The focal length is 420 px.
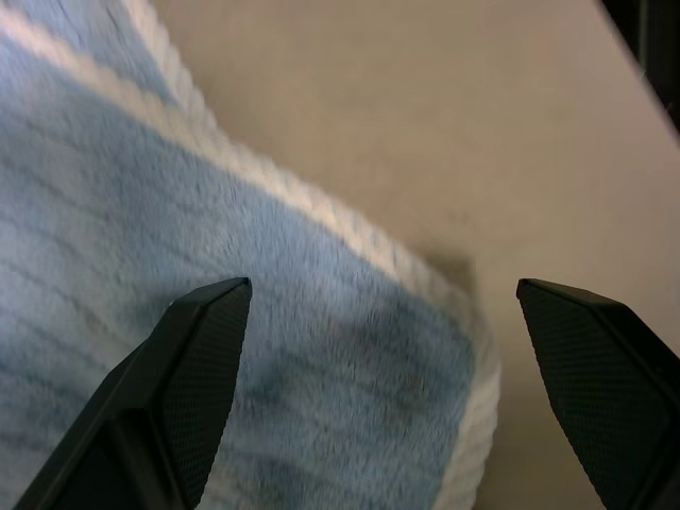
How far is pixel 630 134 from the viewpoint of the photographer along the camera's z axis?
11.4 centimetres

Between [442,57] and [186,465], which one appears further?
[442,57]

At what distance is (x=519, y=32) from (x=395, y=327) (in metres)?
0.088

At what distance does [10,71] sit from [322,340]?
0.337ft

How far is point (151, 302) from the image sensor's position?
0.100 metres

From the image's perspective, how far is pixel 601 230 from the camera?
113 millimetres

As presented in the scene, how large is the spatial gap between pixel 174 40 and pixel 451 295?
0.326ft

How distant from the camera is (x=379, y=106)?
0.113 metres

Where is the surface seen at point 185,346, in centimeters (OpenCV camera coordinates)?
(-2.4, 1.4, 6.6)

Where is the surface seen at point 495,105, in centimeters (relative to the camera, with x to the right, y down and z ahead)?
(4.2, -4.1, 11.4)

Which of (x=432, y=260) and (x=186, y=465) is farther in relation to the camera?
(x=432, y=260)

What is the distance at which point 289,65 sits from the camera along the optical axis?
0.113m

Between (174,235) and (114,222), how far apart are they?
15mm

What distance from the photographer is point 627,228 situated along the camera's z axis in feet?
0.371

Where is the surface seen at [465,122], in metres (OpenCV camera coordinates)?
(0.034, -0.037, 0.114)

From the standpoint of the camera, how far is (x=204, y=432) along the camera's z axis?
2.83 inches

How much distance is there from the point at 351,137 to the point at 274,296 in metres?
0.047

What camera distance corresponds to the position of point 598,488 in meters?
0.072

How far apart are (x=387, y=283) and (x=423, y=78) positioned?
5.7 centimetres

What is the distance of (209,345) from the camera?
0.074 m

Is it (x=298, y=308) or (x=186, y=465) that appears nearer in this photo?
(x=186, y=465)
